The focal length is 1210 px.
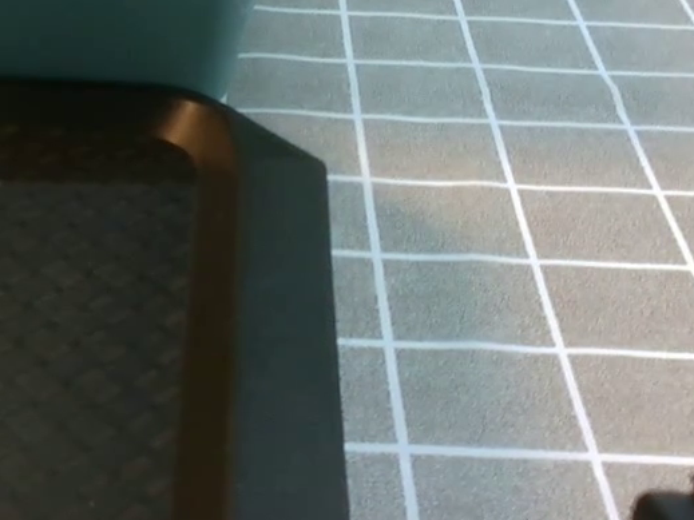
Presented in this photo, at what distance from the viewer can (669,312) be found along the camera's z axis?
1.257 ft

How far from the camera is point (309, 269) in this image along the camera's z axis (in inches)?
12.75

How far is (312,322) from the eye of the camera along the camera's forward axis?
1.007 ft

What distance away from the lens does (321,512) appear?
260 mm

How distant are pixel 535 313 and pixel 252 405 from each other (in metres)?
0.124

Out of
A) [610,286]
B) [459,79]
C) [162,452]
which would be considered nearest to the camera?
[162,452]

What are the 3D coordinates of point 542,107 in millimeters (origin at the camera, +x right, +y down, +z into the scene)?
(75, -59, 473)

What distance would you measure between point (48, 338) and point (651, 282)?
0.626 feet

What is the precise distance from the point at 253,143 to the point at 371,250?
2.06 inches

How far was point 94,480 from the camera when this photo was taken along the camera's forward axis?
28.9cm

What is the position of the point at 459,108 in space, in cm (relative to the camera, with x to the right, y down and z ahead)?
(4.3, -5.8, 46.7)

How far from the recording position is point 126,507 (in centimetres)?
28.4

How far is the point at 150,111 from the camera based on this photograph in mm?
404

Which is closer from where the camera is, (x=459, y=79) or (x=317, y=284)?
(x=317, y=284)

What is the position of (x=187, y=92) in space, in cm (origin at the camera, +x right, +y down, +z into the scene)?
(-5.4, -5.7, 41.0)

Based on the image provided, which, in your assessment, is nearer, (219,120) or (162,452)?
(162,452)

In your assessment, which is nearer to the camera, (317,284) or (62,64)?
(317,284)

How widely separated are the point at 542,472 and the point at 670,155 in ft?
0.576

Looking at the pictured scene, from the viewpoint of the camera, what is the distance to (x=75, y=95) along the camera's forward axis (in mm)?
405

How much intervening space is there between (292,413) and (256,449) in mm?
14

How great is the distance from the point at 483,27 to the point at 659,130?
0.095m

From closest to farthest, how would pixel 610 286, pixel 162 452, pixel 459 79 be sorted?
pixel 162 452
pixel 610 286
pixel 459 79

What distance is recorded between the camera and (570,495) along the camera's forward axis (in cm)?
31.8
